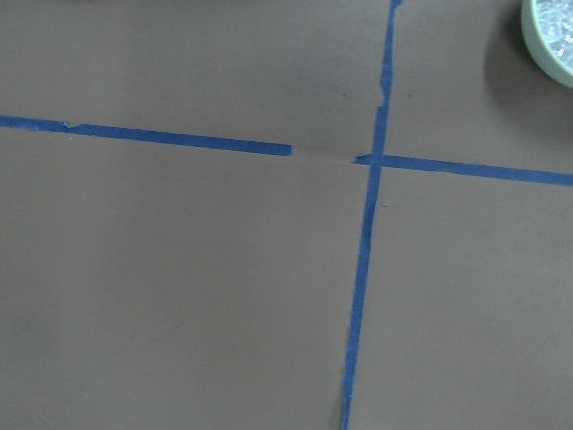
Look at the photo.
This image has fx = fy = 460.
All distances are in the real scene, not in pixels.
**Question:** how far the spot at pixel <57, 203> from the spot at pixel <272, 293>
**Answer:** Approximately 20.1 cm.

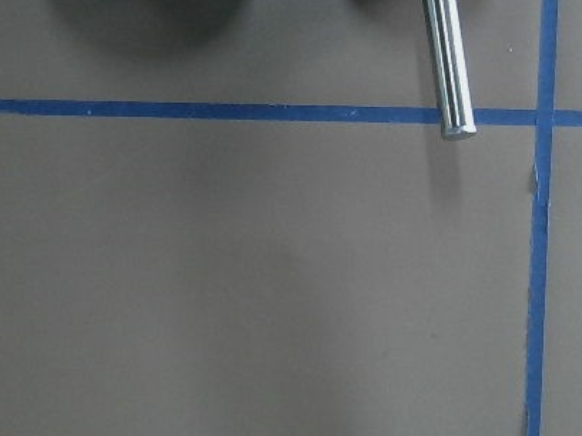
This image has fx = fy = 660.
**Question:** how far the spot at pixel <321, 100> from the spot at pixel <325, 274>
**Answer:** Approximately 11.0 cm.

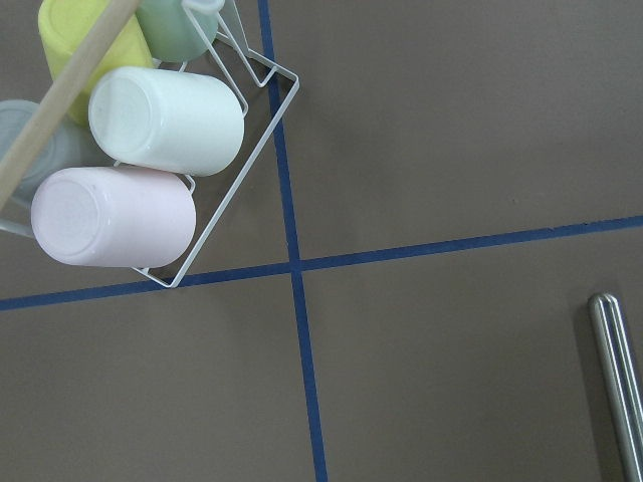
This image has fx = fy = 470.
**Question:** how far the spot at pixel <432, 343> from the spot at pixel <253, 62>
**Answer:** Approximately 30.9 cm.

